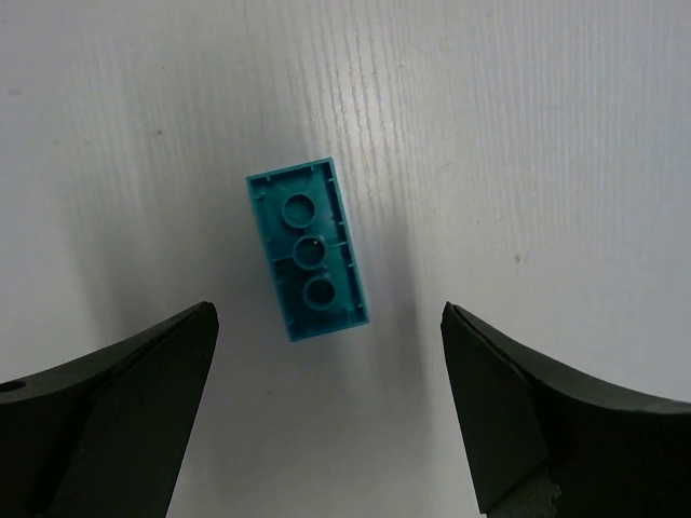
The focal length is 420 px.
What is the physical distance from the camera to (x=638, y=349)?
0.199 meters

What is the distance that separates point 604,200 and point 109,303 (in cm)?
21.6

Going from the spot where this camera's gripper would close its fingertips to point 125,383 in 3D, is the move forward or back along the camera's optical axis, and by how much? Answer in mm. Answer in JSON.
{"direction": "back", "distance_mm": 59}

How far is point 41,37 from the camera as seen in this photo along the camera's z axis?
0.154 meters

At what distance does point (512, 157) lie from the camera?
0.580ft

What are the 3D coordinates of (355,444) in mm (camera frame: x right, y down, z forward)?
(5, 83, 196)

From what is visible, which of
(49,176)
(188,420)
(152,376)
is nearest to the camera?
(152,376)

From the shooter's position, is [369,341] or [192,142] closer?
[192,142]

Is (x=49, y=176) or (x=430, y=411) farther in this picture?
(x=430, y=411)

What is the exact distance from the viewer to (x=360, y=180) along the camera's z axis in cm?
17.3

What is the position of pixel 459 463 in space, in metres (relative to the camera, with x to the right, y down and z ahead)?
(0.055, 0.096, 0.203)

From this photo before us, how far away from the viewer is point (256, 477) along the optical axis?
19.5cm

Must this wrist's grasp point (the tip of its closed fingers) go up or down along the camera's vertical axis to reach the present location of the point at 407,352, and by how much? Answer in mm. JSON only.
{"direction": "down", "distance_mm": 22}

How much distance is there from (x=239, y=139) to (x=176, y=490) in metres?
0.159

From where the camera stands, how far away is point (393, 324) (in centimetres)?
18.6

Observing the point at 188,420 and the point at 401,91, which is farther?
the point at 401,91

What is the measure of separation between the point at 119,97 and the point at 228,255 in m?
0.072

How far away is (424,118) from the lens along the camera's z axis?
0.171m

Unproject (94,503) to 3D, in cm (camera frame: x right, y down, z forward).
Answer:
(-4.9, 4.6, 8.1)

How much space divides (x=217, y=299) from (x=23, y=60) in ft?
0.372

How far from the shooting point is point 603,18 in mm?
169

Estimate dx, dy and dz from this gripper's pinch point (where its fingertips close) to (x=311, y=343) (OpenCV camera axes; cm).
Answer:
(-0.9, 1.8, 3.5)

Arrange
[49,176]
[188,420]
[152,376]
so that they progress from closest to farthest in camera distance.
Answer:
1. [152,376]
2. [188,420]
3. [49,176]

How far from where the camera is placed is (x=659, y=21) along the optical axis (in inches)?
6.75

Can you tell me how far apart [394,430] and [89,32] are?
0.205m

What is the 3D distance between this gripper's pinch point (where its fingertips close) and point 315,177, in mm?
48
